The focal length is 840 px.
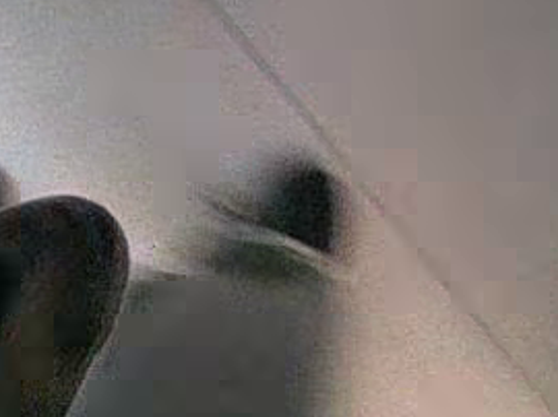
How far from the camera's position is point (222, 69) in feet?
2.009

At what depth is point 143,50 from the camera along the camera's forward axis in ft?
2.014

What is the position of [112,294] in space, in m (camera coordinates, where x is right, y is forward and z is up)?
(-0.021, 0.107, -0.011)

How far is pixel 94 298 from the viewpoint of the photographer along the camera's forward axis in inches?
3.91

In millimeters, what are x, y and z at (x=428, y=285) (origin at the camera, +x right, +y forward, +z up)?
(101, 573, -52)

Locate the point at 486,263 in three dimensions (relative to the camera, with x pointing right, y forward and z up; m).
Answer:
(0.145, 0.593, -0.038)

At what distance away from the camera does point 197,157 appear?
61.1 centimetres

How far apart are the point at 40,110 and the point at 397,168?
10.60 inches

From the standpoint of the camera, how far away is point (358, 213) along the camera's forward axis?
0.573m

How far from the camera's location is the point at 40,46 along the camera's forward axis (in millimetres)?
621

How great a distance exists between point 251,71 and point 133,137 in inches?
3.96

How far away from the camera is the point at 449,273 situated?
590 mm

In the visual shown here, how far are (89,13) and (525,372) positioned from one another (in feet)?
1.331

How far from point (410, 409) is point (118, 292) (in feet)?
1.616

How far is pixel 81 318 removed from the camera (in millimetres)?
95

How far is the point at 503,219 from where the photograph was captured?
1.940 ft
